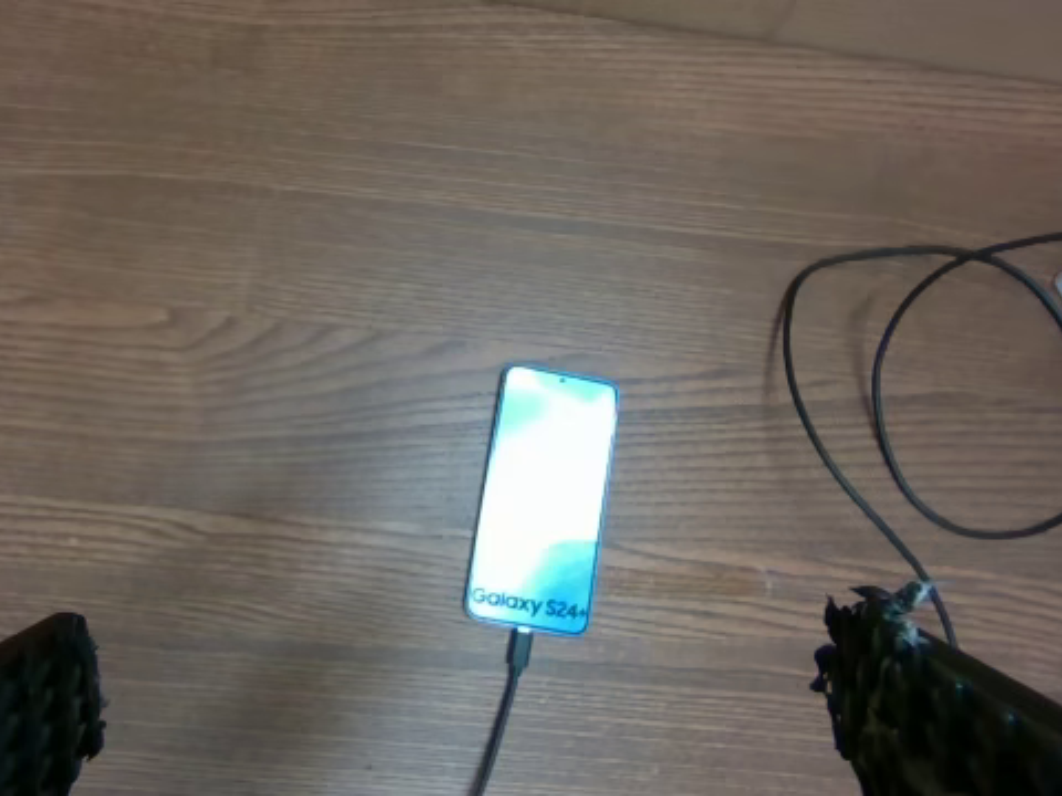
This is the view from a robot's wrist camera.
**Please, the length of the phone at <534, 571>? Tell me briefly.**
About 0.156 meters.

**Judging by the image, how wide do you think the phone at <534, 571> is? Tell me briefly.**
0.076 meters

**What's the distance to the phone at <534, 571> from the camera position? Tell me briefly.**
0.434 meters or so.

